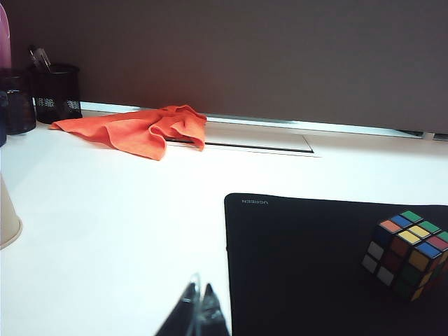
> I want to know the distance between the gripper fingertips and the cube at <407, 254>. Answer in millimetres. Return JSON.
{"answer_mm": 268}
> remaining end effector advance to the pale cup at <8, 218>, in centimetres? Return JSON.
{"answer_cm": 18.3}
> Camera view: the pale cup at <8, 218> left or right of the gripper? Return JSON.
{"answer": "left"}
